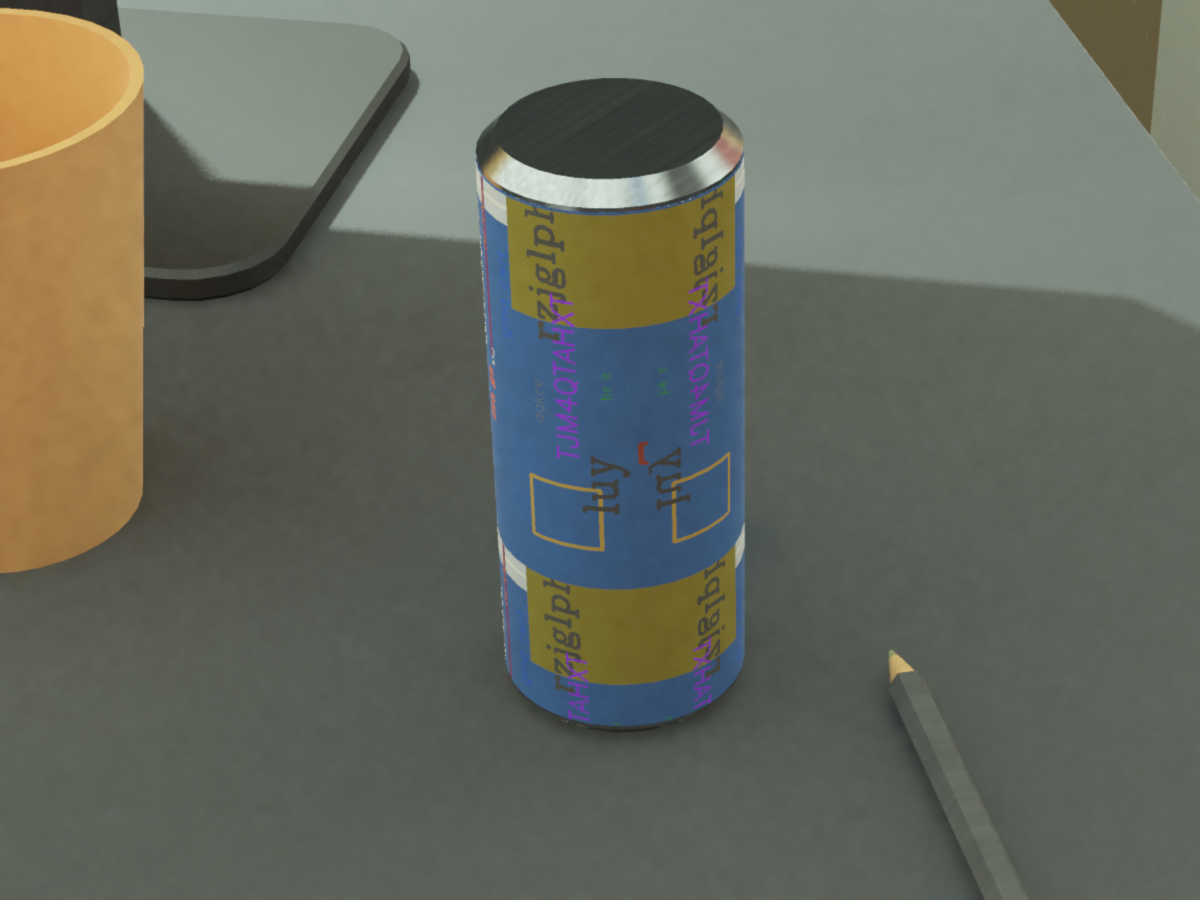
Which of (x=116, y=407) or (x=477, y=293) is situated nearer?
(x=116, y=407)

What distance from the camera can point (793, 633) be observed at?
2.017ft

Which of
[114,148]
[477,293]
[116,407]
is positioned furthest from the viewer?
[477,293]

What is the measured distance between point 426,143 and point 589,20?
0.101m

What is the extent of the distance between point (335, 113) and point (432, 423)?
167 millimetres

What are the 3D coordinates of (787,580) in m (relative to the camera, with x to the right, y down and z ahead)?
(0.044, 0.030, 0.632)

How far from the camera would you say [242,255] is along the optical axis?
75.2cm

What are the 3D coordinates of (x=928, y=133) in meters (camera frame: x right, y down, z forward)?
(0.100, -0.096, 0.825)

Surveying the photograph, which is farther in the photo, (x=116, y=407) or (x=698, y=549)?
(x=116, y=407)

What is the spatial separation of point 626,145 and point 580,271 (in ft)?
0.088

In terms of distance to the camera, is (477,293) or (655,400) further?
(477,293)

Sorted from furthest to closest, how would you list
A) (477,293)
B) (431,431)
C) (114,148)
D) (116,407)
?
(477,293) > (431,431) > (116,407) > (114,148)

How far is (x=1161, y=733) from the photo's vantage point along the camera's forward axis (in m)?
0.581

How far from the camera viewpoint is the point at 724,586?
0.574 m

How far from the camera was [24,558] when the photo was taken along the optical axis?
2.107 ft

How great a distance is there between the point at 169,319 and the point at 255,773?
0.200 meters

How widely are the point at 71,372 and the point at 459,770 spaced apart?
13.1cm

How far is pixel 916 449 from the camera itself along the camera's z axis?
2.222ft

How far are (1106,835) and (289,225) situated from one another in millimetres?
320

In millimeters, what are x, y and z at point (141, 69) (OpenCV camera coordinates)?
(-104, -86, 616)

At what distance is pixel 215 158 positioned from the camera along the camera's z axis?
2.632 feet

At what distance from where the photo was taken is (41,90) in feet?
2.135

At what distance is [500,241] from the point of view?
20.84 inches
